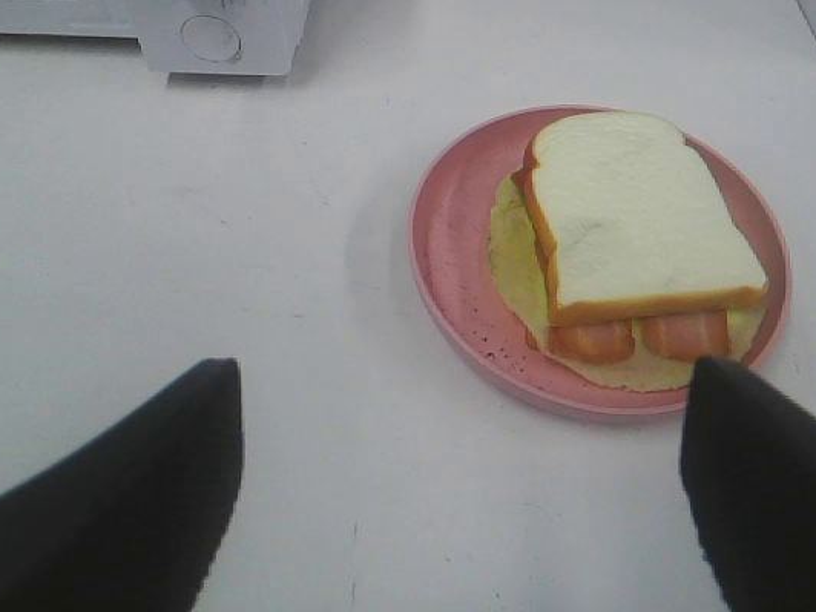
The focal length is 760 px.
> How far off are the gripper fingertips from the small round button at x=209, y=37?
42.8 centimetres.
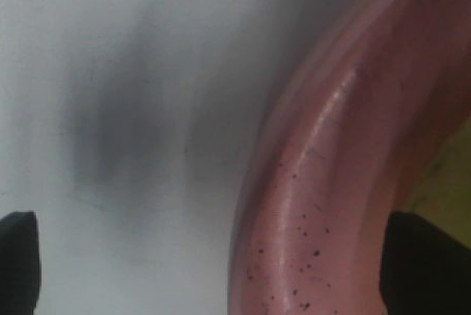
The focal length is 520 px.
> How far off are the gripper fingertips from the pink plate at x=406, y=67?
6.4 centimetres.
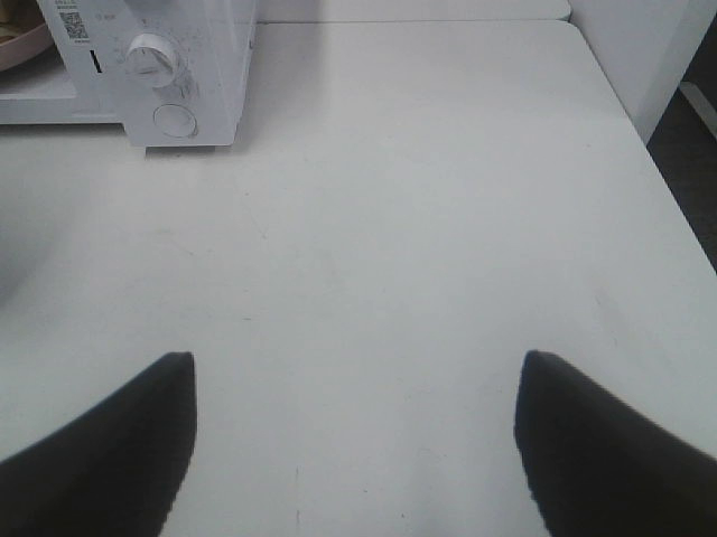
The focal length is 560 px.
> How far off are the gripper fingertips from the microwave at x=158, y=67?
38.3 centimetres.
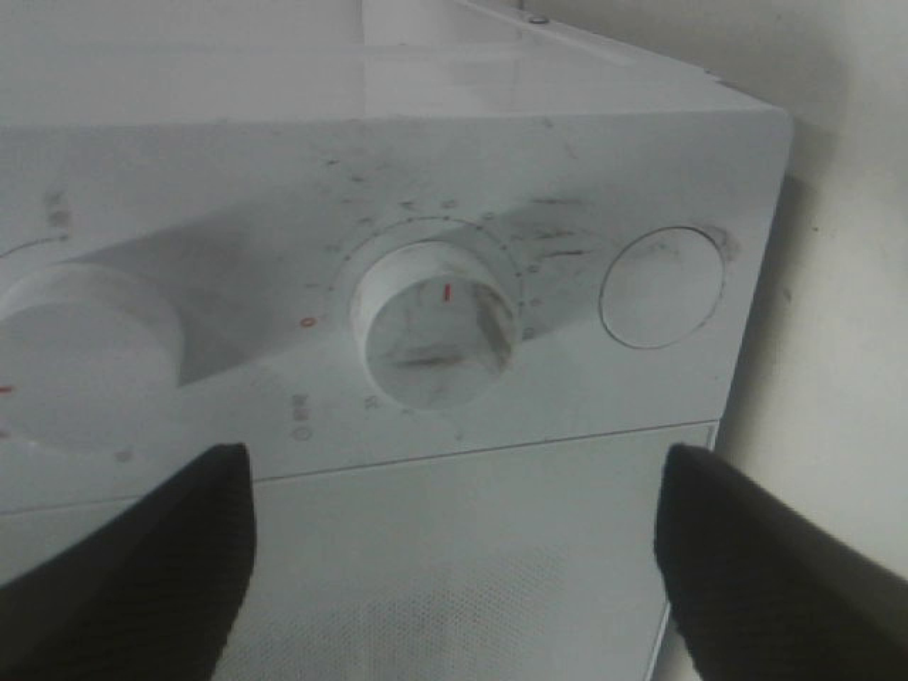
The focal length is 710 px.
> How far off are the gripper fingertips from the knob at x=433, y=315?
4.5 centimetres.
